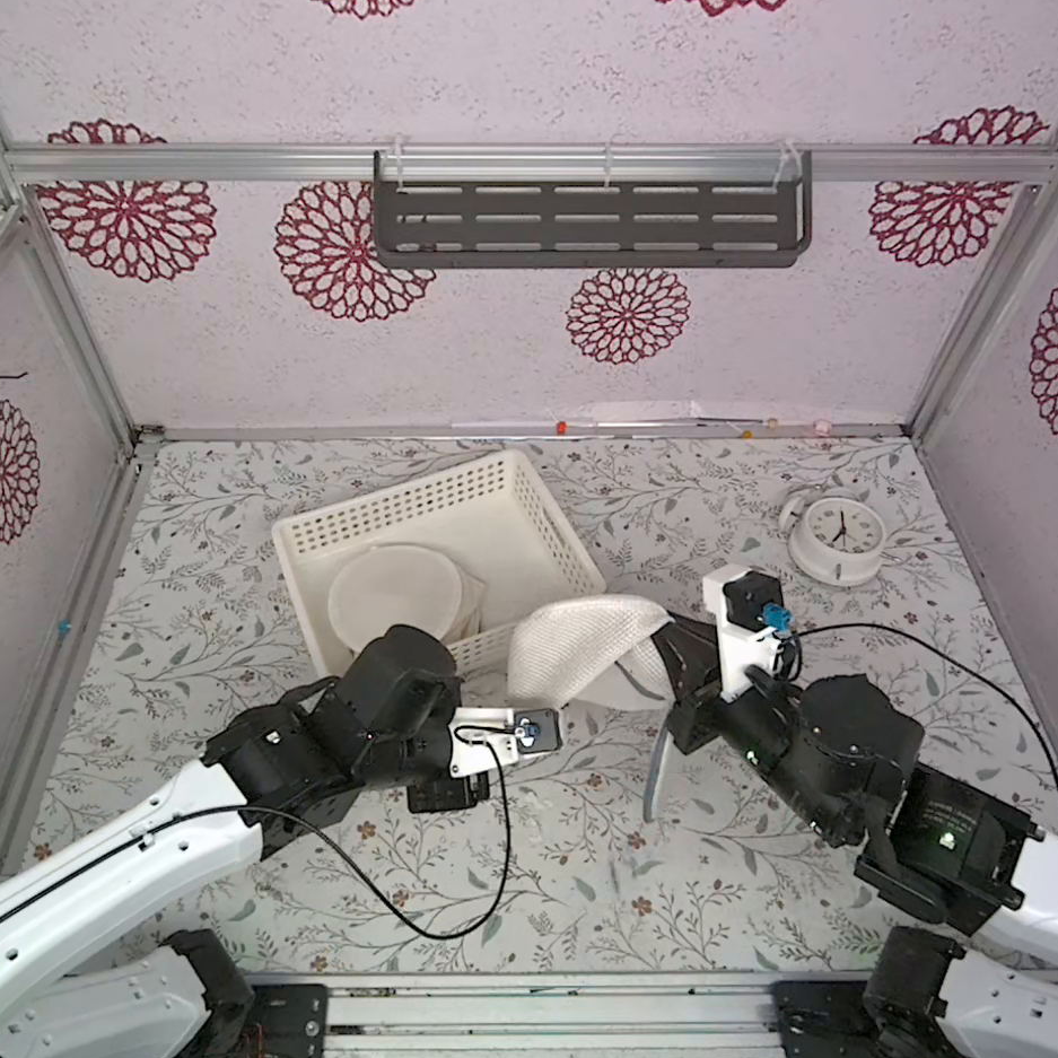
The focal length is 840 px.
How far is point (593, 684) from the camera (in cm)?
68.4
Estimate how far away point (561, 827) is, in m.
0.877
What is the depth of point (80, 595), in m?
1.112
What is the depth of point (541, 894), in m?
0.832
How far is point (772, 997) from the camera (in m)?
0.779
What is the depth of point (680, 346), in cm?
120.0
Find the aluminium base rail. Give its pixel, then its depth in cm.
(685, 1023), 77.3 cm
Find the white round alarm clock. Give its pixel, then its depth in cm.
(837, 540), 105.6 cm
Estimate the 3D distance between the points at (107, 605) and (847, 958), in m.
0.910
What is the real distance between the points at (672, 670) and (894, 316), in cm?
74.6
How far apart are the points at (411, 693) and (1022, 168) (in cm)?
92.2
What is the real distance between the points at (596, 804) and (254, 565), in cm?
52.1
